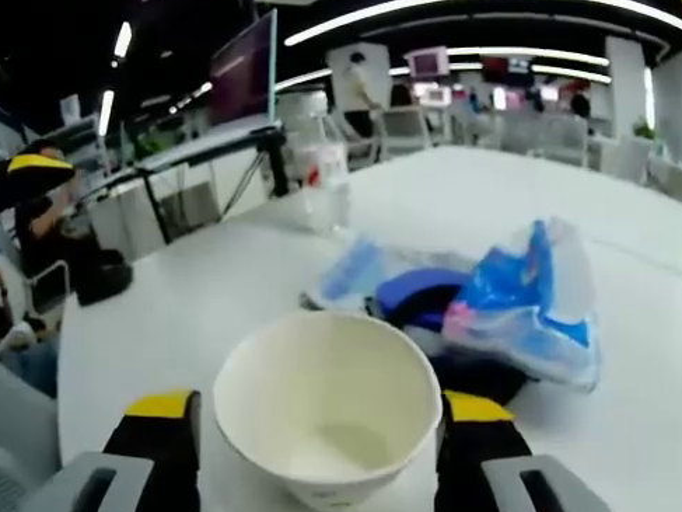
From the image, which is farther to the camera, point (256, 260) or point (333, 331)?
point (256, 260)

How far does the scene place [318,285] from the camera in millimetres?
261

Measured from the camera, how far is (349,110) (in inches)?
117.26

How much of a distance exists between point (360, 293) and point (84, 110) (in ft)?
16.108

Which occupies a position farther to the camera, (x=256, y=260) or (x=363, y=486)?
(x=256, y=260)

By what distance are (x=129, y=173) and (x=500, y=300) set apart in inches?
55.64

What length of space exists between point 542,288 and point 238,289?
0.269 m

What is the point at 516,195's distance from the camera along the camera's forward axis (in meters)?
0.469

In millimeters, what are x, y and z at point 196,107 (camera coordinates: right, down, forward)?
(-2242, -2412, 3926)

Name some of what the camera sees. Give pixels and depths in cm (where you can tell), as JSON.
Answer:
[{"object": "white paper cup", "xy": [325, 407], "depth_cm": 12.1}, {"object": "white table", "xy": [651, 386]}, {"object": "bottle", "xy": [321, 163], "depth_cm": 34.5}]

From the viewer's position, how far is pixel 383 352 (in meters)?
0.109

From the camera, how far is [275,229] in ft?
1.412

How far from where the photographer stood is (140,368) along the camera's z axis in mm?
195

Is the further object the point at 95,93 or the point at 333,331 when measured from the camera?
the point at 95,93

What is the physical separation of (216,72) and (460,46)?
5653 millimetres

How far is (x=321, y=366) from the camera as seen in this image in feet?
0.397

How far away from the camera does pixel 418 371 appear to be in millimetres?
95

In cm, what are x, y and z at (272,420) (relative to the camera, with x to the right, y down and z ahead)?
(-2.7, 6.8, 10.8)
